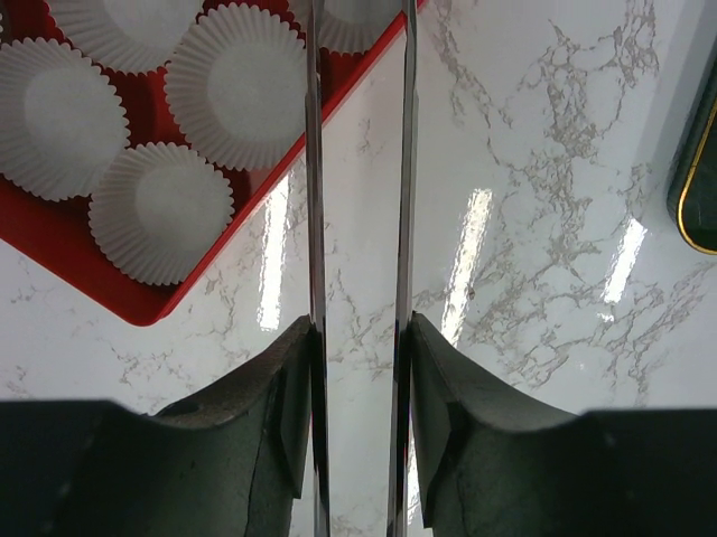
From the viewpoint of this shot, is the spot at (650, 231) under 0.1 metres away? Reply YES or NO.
NO.
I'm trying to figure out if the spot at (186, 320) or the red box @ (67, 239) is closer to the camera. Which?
The red box @ (67, 239) is the nearer one.
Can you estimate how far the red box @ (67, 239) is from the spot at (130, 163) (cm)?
It comes to 5.2 centimetres.
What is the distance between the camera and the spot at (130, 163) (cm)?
Approximately 22.9 centimetres.
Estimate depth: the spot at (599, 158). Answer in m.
Estimated at 0.254 metres.
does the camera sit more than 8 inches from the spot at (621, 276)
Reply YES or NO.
YES.
